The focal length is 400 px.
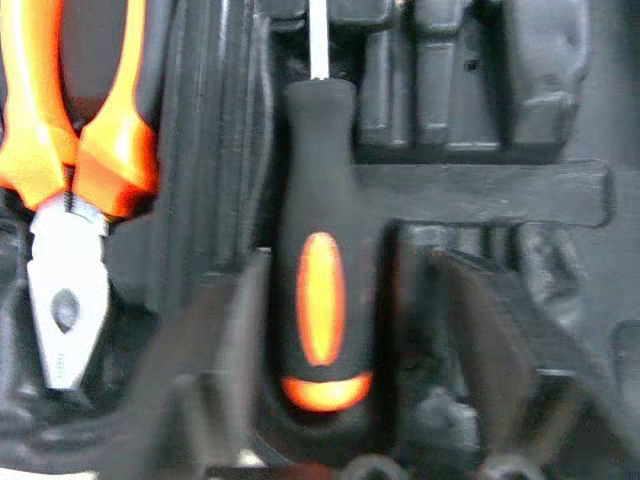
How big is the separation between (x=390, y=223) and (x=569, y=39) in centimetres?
6.5

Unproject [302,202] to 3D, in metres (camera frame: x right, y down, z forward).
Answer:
(-0.004, -0.010, 0.097)

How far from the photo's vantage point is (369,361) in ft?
0.312

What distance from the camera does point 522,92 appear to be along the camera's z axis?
0.324 ft

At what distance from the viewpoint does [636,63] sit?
112 mm

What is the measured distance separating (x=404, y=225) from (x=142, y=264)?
6.8cm

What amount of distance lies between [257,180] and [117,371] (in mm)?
61

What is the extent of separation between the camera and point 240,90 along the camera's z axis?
3.91 inches

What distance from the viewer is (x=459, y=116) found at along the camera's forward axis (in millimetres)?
107

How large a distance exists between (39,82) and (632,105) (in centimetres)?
16.4

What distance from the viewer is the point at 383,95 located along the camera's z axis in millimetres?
103

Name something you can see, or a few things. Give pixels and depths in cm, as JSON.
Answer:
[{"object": "screwdriver", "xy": [317, 299], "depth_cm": 9.1}]

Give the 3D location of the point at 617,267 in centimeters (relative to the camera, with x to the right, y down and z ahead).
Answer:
(8.1, 0.7, 10.6)

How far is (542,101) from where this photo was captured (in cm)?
9.8

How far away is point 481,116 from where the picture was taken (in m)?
0.107
